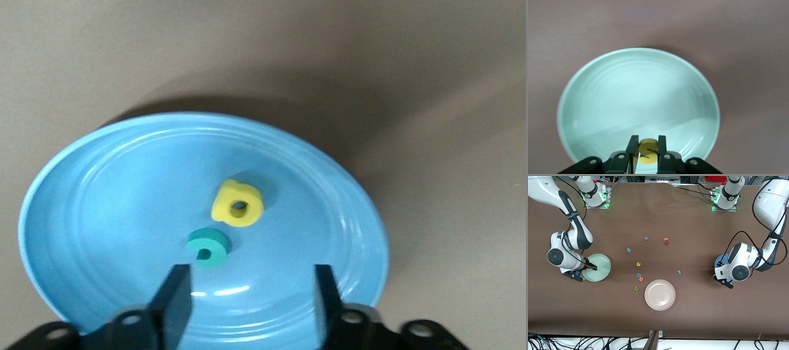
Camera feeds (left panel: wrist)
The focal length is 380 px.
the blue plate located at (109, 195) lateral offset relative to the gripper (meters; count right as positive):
-0.078
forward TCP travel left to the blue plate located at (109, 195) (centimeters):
3.8
